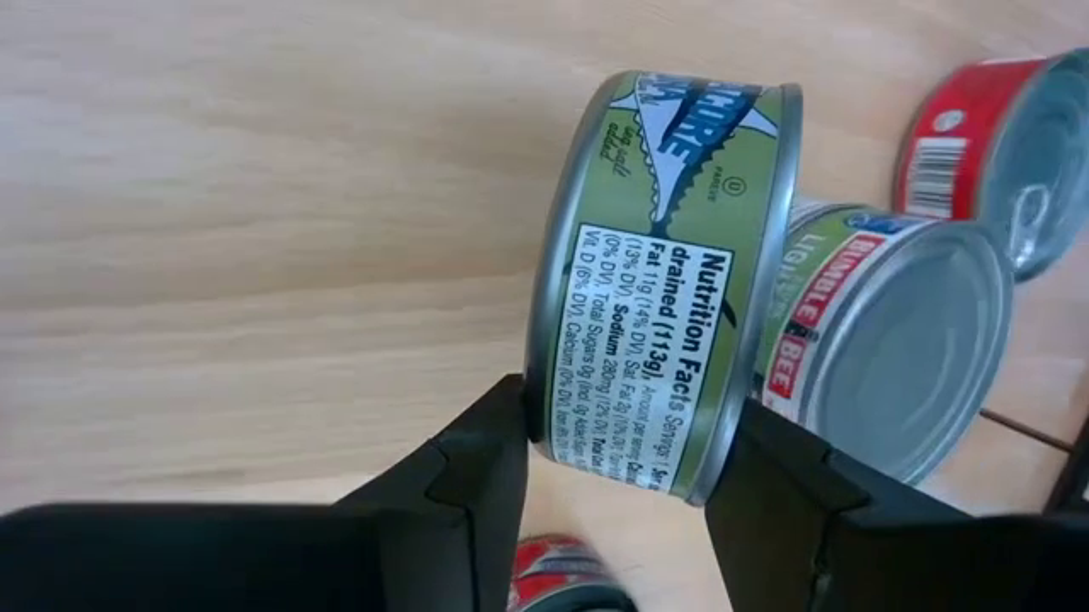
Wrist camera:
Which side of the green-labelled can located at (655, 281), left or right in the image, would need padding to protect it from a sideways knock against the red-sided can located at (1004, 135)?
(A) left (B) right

(B)

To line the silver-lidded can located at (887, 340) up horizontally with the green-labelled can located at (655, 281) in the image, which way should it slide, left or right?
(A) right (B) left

(B)

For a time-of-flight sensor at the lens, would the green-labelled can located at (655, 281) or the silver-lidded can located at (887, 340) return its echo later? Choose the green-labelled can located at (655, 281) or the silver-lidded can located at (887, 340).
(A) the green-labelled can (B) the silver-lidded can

(B)

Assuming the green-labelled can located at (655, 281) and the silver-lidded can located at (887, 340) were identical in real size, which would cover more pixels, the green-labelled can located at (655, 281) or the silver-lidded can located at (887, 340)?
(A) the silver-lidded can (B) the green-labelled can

(B)

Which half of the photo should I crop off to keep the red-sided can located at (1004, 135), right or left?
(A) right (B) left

(B)

